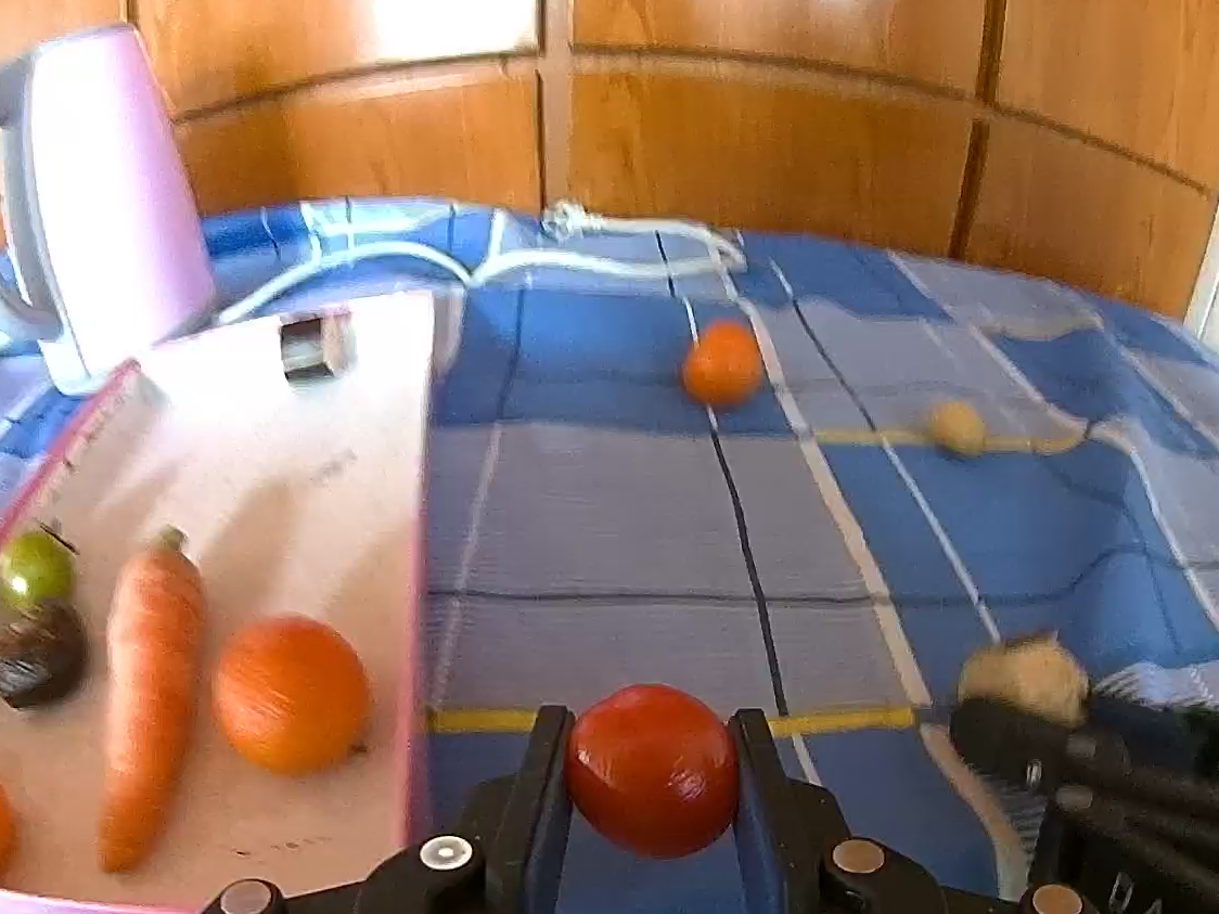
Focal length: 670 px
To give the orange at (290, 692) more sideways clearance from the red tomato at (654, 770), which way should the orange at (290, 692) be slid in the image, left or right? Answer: Left.
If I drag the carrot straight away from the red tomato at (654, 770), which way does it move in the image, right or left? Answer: Left.
